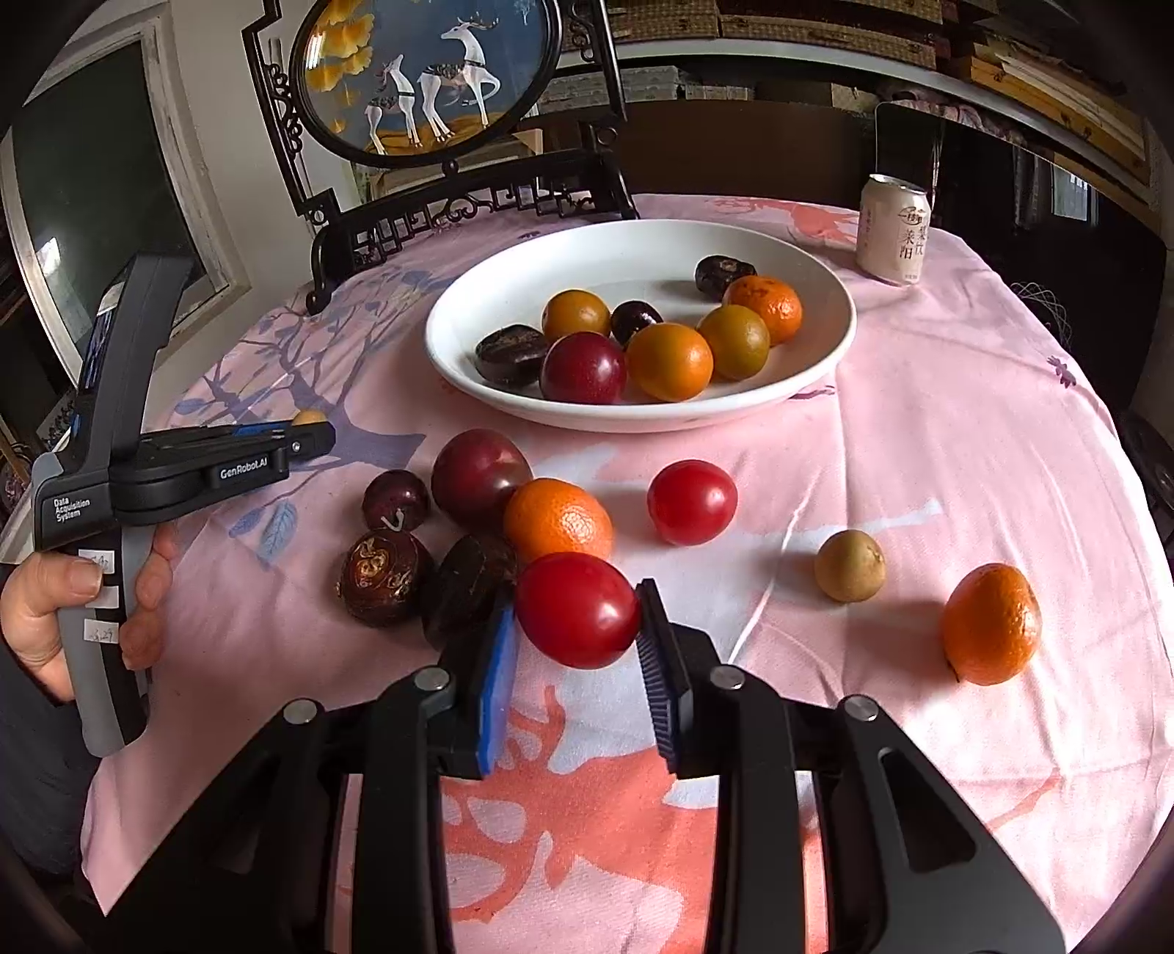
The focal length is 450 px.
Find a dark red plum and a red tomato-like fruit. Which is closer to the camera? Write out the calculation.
Dark red plum: pixel (478, 477), depth ≈ 16.1 cm
Red tomato-like fruit: pixel (577, 609), depth ≈ 10.1 cm
Compare the depths: 10.1 < 16.1
Closer to the camera: red tomato-like fruit
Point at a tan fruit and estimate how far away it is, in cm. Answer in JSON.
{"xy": [849, 565], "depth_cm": 12.5}
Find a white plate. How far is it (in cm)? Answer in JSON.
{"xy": [829, 351], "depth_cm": 18.1}
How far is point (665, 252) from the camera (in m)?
0.321
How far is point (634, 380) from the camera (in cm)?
20.5
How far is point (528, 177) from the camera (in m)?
0.422
